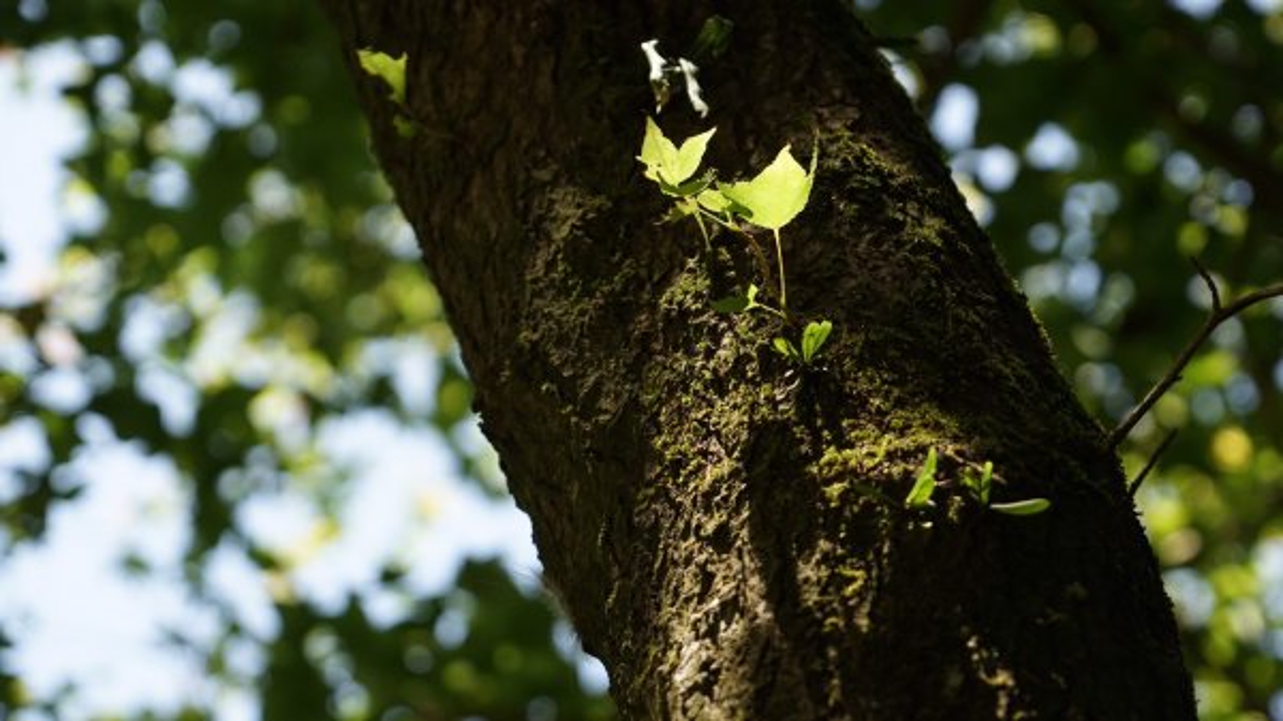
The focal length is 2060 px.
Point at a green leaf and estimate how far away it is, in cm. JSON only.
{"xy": [775, 191], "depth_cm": 92.7}
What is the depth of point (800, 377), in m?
0.951
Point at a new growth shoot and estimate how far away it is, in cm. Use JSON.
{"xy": [738, 217], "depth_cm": 100.1}
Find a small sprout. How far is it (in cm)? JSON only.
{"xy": [394, 86], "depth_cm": 123.2}
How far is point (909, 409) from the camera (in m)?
0.933
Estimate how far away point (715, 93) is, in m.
1.100
